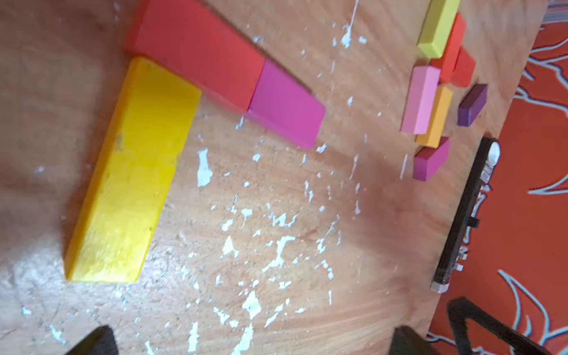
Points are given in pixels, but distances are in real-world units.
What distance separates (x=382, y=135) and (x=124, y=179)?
0.24 m

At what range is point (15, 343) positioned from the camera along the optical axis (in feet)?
0.34

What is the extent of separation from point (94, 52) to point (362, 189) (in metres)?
0.24

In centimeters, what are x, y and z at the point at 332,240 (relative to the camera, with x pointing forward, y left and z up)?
(26.4, -4.2, -5.4)

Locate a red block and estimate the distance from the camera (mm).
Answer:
(197,50), 119 mm

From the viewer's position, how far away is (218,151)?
0.510ft

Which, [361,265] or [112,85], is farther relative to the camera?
[361,265]

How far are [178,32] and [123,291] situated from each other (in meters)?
0.12

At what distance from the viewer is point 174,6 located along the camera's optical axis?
109 millimetres

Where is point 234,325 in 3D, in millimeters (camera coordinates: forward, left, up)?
(199, 36, -100)

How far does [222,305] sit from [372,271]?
0.702 ft

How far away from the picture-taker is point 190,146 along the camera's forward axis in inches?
5.61

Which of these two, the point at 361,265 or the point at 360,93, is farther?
the point at 361,265

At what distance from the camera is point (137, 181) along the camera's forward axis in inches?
4.49

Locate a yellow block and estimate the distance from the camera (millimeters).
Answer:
[132, 172], 112 millimeters

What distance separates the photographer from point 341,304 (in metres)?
0.31

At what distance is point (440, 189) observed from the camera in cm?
44.0

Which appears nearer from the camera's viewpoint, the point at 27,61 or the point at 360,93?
the point at 27,61

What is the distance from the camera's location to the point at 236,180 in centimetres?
17.0

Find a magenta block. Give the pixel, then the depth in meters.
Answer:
(284, 111), 0.164 meters
